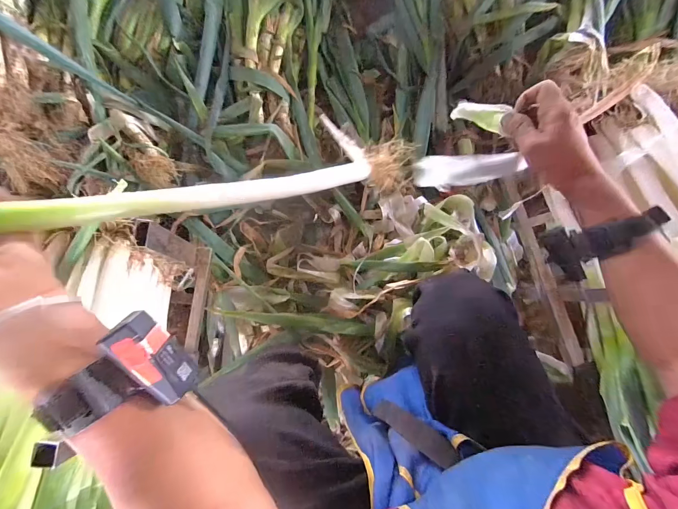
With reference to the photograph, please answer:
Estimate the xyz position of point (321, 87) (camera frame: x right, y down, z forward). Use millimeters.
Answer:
(-47, -455, 836)

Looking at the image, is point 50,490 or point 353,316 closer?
point 50,490

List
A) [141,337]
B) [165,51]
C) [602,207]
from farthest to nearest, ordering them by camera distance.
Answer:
[165,51], [602,207], [141,337]

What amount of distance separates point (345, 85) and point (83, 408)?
87.8cm

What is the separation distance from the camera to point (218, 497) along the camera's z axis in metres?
0.225

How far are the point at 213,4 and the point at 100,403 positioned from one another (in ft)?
3.038

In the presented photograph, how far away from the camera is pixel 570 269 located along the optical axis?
39.1 centimetres

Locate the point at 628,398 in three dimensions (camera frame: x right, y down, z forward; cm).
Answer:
(46.6, 23.2, 49.3)

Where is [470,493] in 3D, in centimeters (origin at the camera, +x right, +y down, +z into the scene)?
(11.3, 20.4, 26.2)

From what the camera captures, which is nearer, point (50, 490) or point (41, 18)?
point (50, 490)

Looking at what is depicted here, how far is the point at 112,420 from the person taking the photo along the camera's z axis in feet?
0.689

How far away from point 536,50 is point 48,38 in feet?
3.821

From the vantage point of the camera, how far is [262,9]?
30.32 inches

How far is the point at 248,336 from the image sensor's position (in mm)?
705

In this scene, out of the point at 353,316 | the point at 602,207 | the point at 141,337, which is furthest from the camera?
the point at 353,316

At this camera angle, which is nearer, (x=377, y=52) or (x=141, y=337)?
(x=141, y=337)

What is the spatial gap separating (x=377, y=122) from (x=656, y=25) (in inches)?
30.88

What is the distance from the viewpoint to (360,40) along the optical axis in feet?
2.721

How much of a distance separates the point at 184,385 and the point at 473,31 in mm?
1048

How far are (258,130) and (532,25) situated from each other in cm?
75.6

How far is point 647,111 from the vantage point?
458mm

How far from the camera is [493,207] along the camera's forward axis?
32.63 inches

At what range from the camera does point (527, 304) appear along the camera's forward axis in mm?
794
